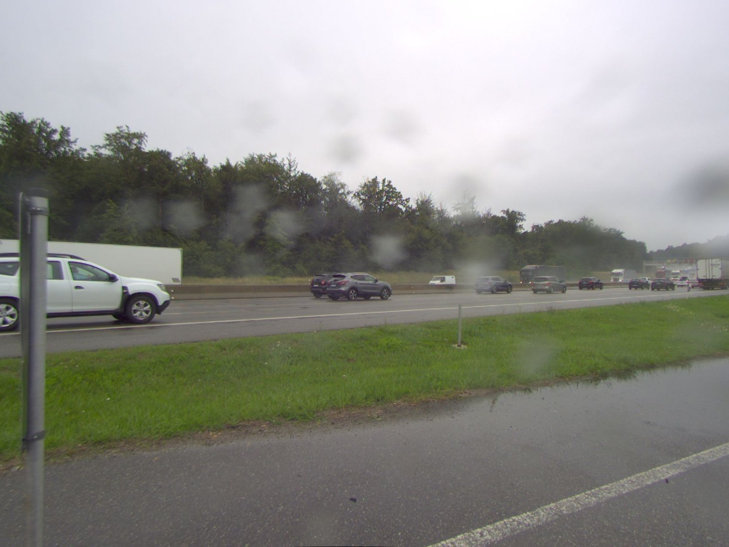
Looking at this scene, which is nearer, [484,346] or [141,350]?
[141,350]

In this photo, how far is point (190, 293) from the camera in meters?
26.4

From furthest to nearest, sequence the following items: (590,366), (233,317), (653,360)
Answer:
(233,317)
(653,360)
(590,366)

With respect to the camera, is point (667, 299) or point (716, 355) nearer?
point (716, 355)

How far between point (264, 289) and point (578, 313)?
20.3 meters

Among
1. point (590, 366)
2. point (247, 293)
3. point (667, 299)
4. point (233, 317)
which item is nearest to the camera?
point (590, 366)

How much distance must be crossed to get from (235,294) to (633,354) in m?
24.0

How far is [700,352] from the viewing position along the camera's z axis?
9.15 metres

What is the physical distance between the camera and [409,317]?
1151 cm

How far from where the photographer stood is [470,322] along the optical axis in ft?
38.5

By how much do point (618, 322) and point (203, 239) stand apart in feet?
240

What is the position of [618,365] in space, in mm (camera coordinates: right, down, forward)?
(4300, 1497, 7778)

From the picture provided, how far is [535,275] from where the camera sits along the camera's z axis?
42.7 m

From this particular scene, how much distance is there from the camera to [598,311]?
52.4 ft

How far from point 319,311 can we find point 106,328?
594 centimetres

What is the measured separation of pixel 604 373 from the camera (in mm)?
7510

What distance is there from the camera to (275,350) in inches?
293

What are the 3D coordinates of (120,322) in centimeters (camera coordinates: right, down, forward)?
(-570, 110, 1022)

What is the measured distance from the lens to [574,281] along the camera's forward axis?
61.7 metres

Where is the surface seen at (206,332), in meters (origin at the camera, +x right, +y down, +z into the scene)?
(-2.93, 1.05, 8.17)

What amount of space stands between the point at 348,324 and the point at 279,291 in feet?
70.3

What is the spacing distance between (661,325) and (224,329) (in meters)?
12.9

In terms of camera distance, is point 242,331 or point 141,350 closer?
point 141,350
